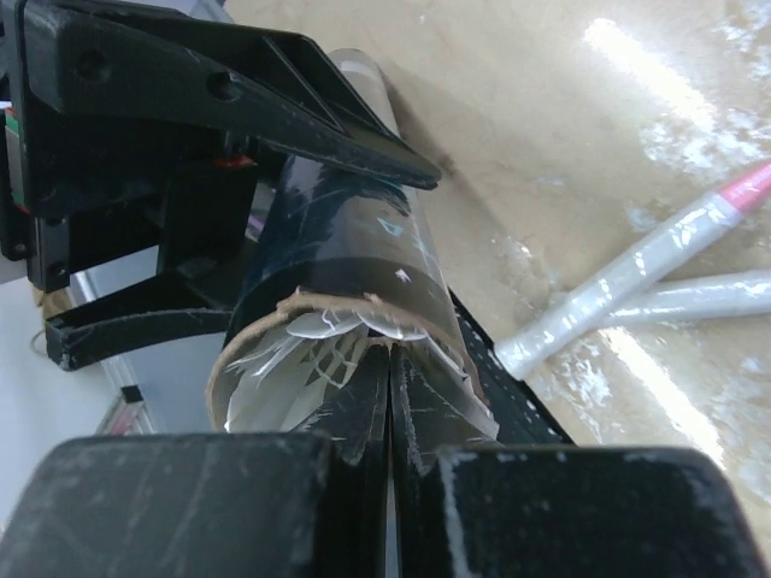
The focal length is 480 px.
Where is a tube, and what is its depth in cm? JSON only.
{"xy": [694, 228], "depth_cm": 26.4}
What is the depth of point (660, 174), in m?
0.310
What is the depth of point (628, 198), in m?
0.322
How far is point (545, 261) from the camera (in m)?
0.358
